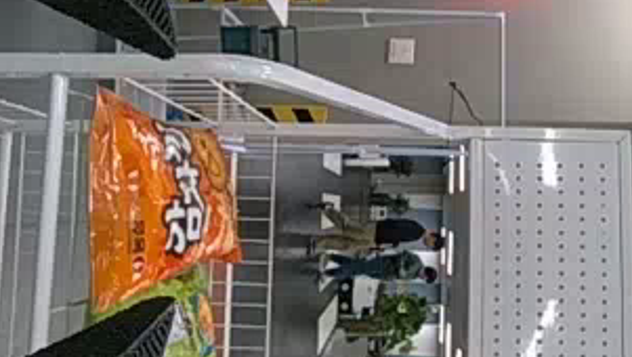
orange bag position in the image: (x=152, y=202)
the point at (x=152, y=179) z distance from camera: 0.39 m
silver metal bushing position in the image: can't see any silver metal bushing
